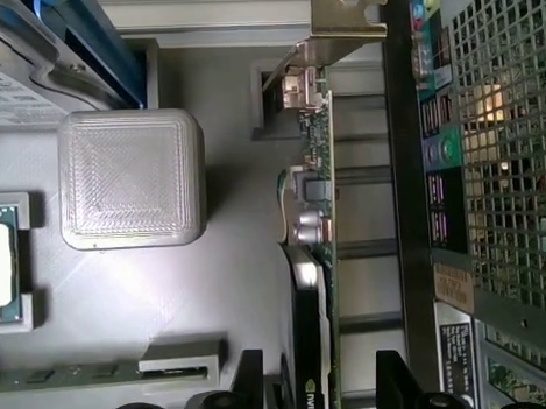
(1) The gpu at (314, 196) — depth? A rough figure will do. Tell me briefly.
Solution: The gpu at (314, 196) sits 6in from the camera.
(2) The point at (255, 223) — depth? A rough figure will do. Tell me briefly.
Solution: The point at (255, 223) sits 9in from the camera.
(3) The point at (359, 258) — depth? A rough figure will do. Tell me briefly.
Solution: The point at (359, 258) sits 10in from the camera.
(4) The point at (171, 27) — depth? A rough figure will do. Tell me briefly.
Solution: The point at (171, 27) sits 9in from the camera.
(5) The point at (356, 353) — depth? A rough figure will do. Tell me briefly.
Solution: The point at (356, 353) sits 9in from the camera.
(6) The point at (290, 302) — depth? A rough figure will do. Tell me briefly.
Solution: The point at (290, 302) sits 6in from the camera.
